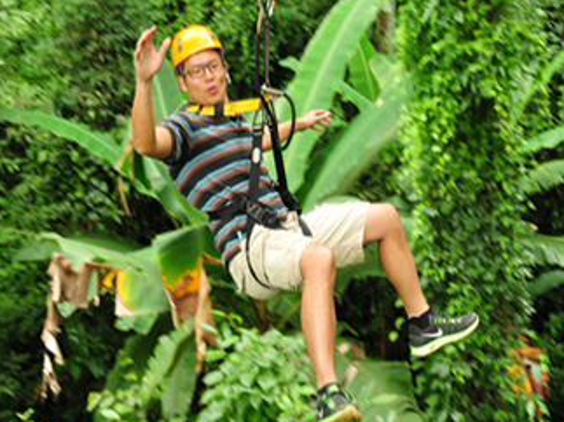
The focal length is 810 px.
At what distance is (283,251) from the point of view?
328 cm

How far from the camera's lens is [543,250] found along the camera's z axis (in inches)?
181

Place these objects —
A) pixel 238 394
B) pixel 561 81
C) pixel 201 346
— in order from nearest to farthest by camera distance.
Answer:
pixel 238 394, pixel 201 346, pixel 561 81

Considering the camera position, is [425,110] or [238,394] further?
[425,110]

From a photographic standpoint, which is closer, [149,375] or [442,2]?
[442,2]

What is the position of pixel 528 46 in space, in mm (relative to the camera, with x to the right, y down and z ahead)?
(1125, -752, 3539)

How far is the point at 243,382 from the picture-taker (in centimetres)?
268

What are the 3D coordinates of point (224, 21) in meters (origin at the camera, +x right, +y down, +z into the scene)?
(-0.48, -1.59, 6.77)

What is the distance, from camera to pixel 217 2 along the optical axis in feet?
22.5

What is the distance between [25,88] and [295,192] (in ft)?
7.46

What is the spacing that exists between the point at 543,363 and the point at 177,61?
239 cm

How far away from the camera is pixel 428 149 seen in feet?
12.1

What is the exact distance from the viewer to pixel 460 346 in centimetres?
382

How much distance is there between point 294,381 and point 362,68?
263 centimetres

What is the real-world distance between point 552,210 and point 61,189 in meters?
3.75

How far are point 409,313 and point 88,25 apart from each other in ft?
14.4

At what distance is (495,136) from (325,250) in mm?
1058

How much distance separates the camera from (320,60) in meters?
4.57

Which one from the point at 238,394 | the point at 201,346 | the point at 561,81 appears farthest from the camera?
the point at 561,81

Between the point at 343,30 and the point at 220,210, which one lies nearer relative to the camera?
the point at 220,210

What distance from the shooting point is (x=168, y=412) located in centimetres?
433

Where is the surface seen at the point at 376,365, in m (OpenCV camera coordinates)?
(0.49, 0.78, 4.18)

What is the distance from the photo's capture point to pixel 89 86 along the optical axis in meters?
6.48
